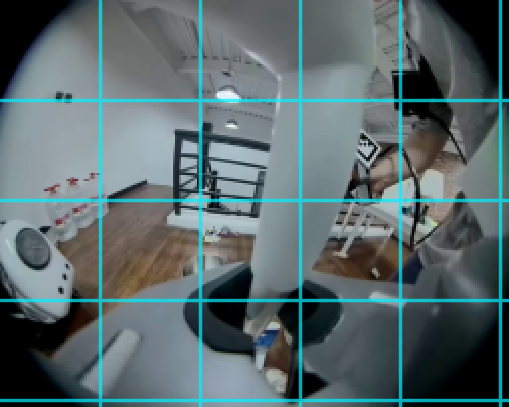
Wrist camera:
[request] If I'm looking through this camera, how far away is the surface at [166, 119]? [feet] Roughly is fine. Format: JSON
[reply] {"answer_ft": 7}
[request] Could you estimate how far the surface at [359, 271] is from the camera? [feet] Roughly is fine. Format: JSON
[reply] {"answer_ft": 3}
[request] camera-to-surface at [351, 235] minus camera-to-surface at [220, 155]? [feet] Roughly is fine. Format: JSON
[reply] {"answer_ft": -15}
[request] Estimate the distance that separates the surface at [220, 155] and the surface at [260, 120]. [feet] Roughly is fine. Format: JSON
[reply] {"answer_ft": 9}
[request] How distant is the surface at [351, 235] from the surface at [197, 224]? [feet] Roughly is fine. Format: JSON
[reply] {"answer_ft": 6}
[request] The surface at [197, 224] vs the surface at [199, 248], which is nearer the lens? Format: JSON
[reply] {"answer": "surface at [199, 248]"}
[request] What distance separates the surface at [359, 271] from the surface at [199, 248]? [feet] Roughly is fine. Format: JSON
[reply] {"answer_ft": 6}
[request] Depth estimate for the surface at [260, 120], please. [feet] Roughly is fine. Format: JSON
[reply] {"answer_ft": 18}
